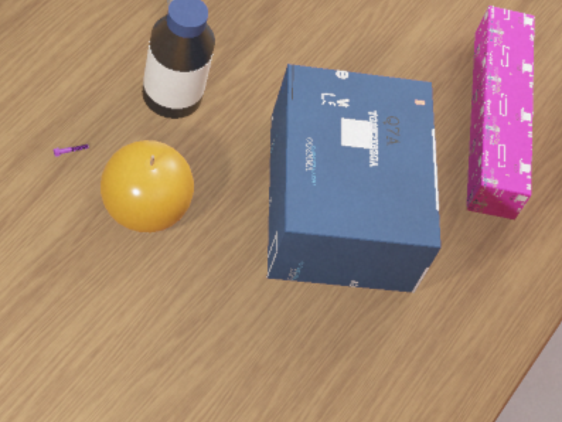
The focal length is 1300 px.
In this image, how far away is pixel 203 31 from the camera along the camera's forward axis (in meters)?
0.981

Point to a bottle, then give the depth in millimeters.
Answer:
[179,60], 984 millimeters

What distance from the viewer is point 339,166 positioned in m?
0.964

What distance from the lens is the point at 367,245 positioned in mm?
944

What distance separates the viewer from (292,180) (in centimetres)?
95.1

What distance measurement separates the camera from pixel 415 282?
0.993m

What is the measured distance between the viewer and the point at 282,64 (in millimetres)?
1097

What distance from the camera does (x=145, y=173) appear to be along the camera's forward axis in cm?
94.5

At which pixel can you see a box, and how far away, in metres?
(353, 180), 0.960 metres

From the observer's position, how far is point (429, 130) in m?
0.996
